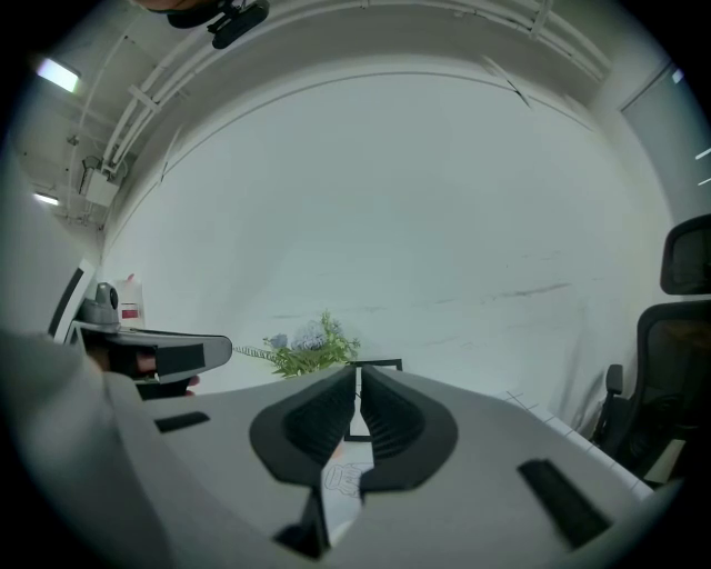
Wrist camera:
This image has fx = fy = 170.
shallower of the spot at <373, 153> and the spot at <320, 348>: The spot at <320, 348>
distance camera to the spot at <489, 179>: 42 centimeters
depth of the spot at <228, 233>: 55 centimeters
